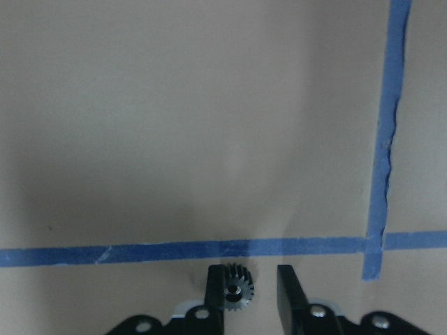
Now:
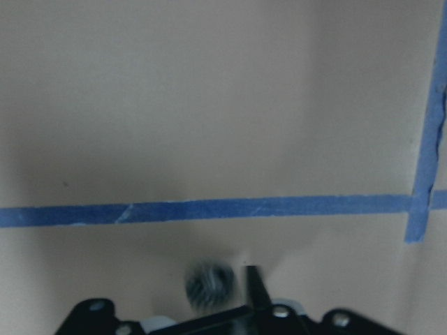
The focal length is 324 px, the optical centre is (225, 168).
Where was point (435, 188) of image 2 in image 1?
[386, 231]
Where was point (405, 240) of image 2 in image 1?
[362, 278]
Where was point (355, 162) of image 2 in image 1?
[313, 208]
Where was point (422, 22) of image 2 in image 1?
[365, 89]
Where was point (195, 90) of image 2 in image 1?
[168, 146]
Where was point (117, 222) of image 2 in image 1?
[97, 263]
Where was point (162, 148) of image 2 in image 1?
[138, 196]
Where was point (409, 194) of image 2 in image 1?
[363, 236]
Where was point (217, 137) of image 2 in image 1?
[188, 187]
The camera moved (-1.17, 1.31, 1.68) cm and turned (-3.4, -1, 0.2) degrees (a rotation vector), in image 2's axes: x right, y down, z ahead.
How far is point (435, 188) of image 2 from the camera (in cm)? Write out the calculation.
In image 1: (386, 231)
Lens distortion: small
Corrected for the turn = (386, 231) rotated by (3.4, 1, -0.2) degrees = (392, 211)
Disparity in x = 392 − 435 = -43 px
Pixels from centre = 392 − 225 = 167 px
Depth = (focal length × move right − pixels from centre × move ahead) ÷ disparity = (324 × (-1.17) − 167 × 1.68) ÷ (-43) = (-379.08 − 280.56) ÷ (-43) = -659.64 ÷ (-43) = 15.3 cm
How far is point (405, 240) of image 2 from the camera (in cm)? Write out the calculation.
In image 1: (362, 278)
Lens distortion: small
Corrected for the turn = (362, 278) rotated by (3.4, 1, -0.2) degrees = (367, 257)
Disparity in x = 367 − 405 = -38 px
Pixels from centre = 367 − 225 = 142 px
Depth = (focal length × move right − pixels from centre × move ahead) ÷ disparity = (324 × (-1.17) − 142 × 1.68) ÷ (-38) = (-379.08 − 238.56) ÷ (-38) = -617.64 ÷ (-38) = 16.3 cm
